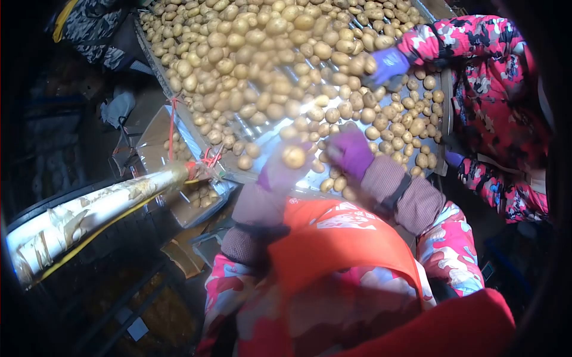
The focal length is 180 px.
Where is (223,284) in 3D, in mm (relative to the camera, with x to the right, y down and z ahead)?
(-109, 196, 293)

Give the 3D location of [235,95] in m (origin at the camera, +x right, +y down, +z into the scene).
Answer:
(-0.134, -0.249, 0.478)

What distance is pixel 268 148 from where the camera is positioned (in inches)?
21.15

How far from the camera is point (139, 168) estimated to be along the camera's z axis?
0.766 m

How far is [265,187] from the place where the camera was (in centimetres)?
37.9

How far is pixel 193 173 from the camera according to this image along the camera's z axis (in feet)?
1.318

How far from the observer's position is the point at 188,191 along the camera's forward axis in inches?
26.67

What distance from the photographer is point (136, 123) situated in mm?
1265

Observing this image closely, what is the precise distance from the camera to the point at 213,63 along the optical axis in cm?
41.0

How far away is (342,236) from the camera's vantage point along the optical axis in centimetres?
20.0

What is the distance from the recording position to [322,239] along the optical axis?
0.644ft

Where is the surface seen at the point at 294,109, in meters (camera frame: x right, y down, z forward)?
(0.037, -0.196, 0.473)
